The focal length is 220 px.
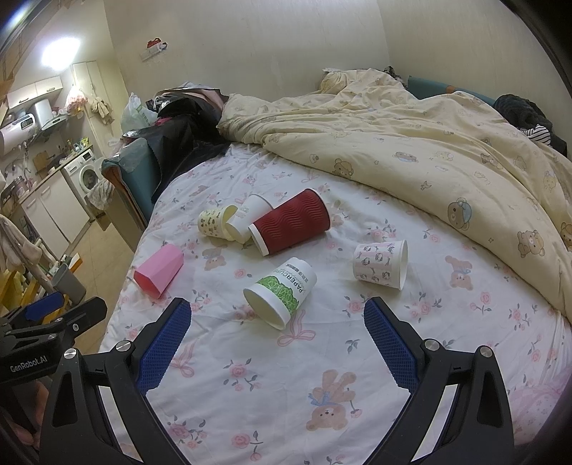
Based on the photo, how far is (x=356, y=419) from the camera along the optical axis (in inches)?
6.45

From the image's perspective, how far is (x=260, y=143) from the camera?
2.611ft

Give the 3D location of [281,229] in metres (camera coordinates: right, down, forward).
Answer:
(0.007, -0.014, 0.357)

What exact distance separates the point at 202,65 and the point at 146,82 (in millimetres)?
466

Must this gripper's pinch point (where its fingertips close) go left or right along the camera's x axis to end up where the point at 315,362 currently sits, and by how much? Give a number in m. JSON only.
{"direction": "right", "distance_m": 0.046}

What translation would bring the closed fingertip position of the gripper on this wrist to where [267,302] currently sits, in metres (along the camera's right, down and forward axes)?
(-0.012, 0.036, 0.113)

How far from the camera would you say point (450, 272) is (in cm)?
25.6

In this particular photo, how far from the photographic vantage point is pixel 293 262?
11.51 inches

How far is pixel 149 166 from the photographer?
581mm

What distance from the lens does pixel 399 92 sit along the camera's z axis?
0.790 m

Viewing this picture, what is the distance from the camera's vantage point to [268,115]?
0.783 m

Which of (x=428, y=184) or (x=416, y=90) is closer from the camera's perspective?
(x=428, y=184)

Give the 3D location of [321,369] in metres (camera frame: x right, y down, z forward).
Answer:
(0.053, 0.156, 0.224)

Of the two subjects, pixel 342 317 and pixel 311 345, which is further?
pixel 342 317

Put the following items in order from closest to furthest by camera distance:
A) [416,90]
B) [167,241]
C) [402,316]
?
[402,316]
[167,241]
[416,90]

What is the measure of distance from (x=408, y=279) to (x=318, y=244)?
6.53 inches

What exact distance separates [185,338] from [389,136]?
0.664 meters

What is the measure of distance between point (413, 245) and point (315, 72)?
149.3 cm

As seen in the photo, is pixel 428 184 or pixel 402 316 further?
pixel 428 184

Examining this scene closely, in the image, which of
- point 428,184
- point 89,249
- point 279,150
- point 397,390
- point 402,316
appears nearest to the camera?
point 397,390

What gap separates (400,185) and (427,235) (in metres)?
0.116

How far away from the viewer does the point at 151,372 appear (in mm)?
65

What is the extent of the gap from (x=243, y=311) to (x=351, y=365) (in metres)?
0.170

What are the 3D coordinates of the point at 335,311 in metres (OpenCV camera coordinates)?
(0.080, 0.100, 0.281)

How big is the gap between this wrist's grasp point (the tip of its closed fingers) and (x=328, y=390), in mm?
165

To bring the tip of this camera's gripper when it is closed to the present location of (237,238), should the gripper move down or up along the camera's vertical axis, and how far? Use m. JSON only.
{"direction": "up", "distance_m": 0.035}

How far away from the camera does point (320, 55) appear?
1.134 metres
